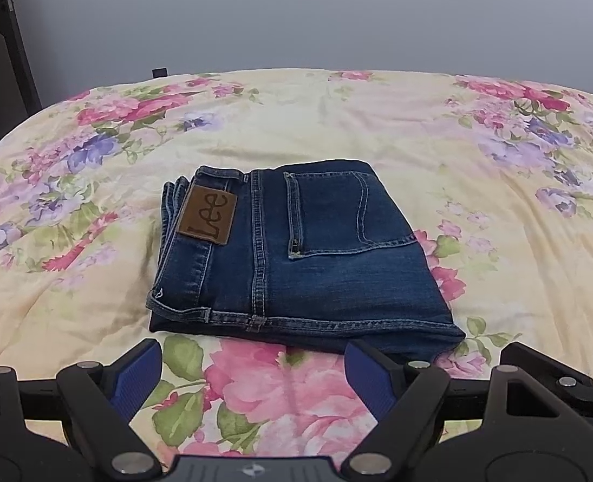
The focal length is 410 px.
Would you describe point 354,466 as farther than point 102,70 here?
No

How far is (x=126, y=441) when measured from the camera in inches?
2.48

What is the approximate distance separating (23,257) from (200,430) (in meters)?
0.308

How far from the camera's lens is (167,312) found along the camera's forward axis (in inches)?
12.40

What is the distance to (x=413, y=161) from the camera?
551mm

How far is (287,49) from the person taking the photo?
1.784 meters

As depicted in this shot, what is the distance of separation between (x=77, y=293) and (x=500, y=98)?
2.674 ft

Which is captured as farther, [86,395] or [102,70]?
[102,70]

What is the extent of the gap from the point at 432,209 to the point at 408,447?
440mm

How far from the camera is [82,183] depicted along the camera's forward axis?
52.9 centimetres

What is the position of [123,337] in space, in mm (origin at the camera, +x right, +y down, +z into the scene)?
(-153, 86, 331)

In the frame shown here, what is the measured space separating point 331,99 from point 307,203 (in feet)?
1.202

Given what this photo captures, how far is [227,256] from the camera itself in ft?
1.224

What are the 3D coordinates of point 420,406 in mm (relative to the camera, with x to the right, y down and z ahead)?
(27, 35, 78)

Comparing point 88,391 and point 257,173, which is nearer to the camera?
point 88,391

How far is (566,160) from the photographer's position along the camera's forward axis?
1.840 ft

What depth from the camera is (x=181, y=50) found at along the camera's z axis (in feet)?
5.968

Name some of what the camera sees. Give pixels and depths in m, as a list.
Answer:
- floral bedspread (494,191): 0.498 m
